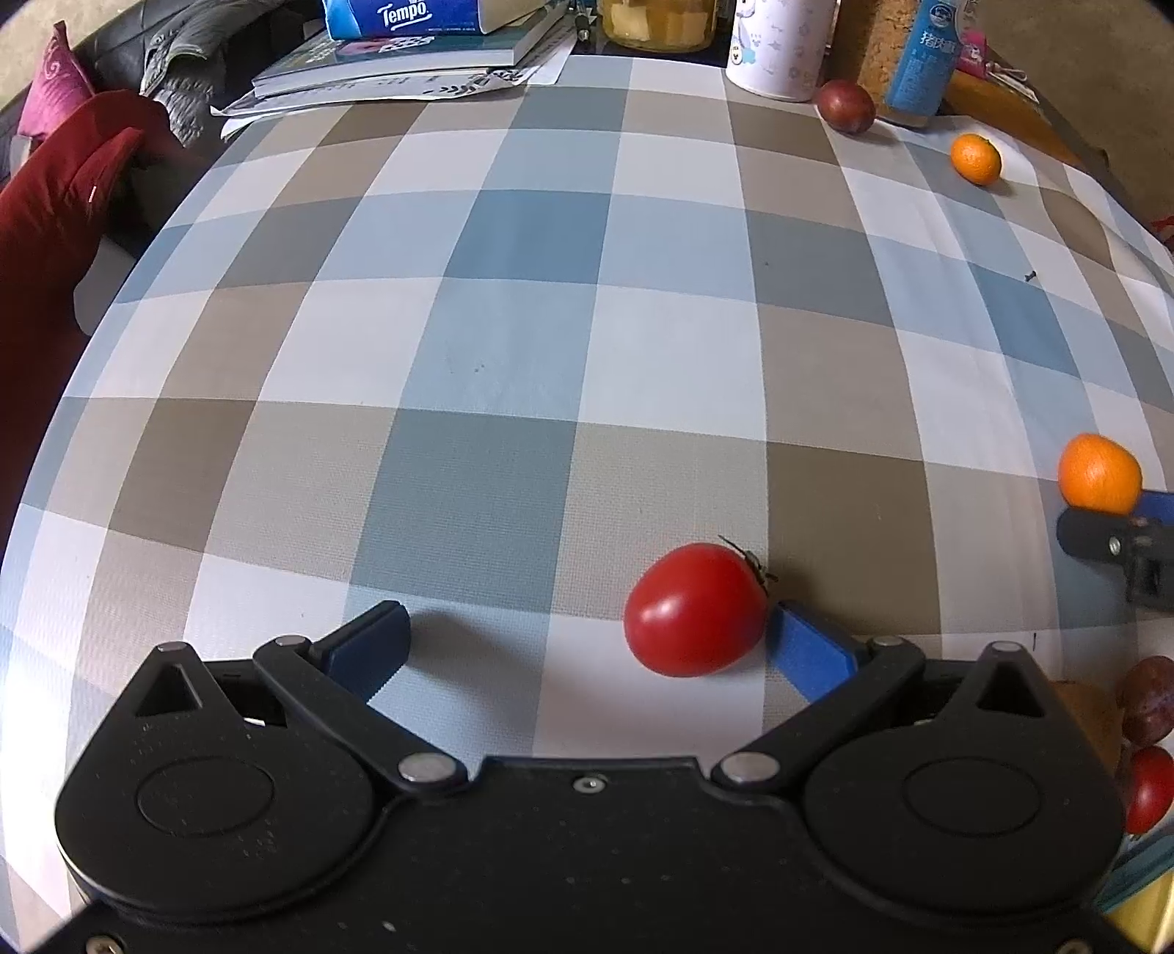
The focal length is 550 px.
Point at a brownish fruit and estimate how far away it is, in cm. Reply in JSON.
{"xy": [845, 104], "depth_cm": 25.4}
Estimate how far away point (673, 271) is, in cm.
21.3
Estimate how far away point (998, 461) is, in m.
0.177
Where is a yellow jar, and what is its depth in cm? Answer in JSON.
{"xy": [642, 24], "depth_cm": 29.4}
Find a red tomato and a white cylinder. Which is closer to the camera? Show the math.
Red tomato: pixel (695, 614), depth ≈ 12.6 cm
White cylinder: pixel (780, 37), depth ≈ 24.8 cm
Depths: 12.6 < 24.8
Answer: red tomato
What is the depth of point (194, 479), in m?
0.173
